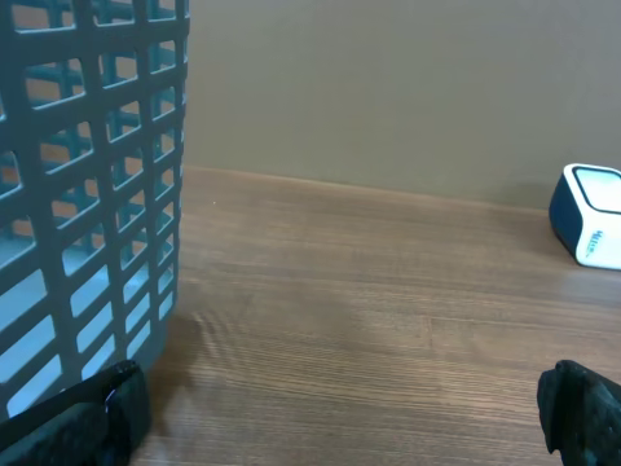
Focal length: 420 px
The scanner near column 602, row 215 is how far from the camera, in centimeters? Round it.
About 45 cm.

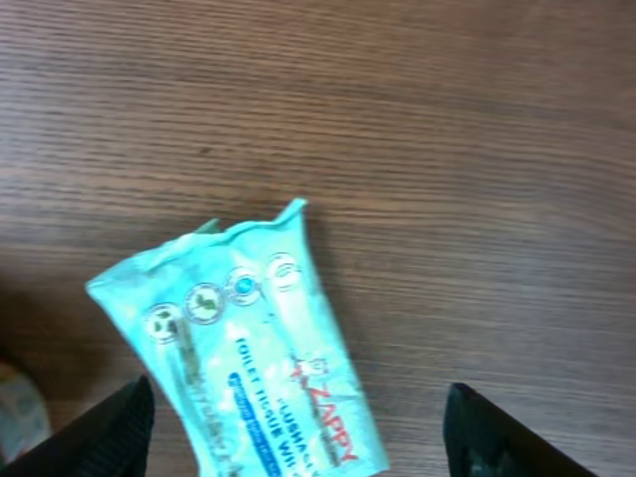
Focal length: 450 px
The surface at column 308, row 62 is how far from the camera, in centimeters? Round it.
About 18 cm.

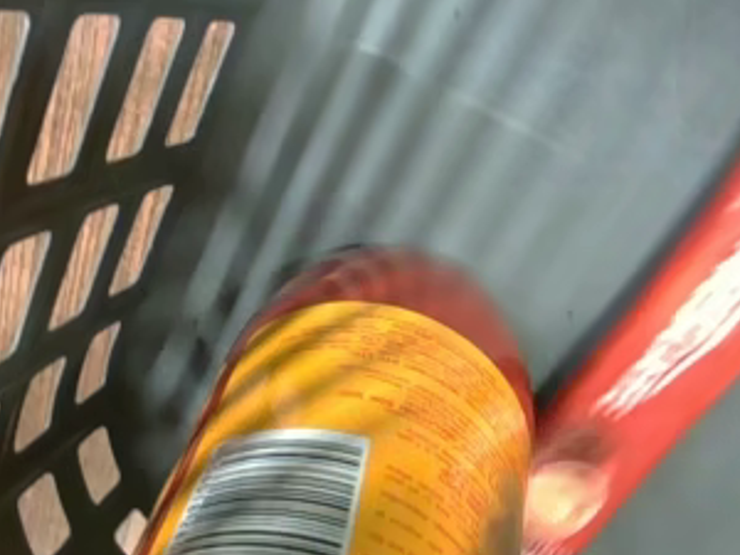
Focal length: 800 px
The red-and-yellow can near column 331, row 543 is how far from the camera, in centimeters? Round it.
About 9 cm.

